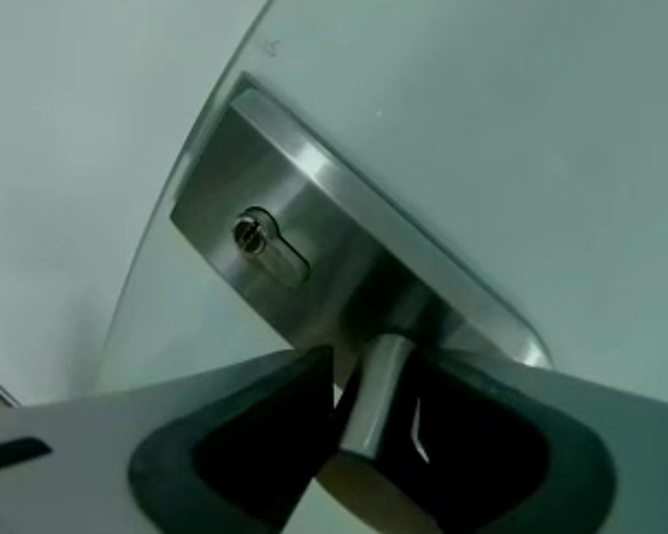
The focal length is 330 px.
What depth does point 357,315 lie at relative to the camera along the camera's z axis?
0.435 feet

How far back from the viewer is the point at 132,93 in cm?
15.7

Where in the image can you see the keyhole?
[251, 234]

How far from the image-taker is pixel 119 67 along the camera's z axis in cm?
15.4

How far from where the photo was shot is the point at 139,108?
159mm

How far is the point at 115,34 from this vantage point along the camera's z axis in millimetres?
147

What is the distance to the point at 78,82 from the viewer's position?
17.0 cm

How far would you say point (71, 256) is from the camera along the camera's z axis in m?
0.224
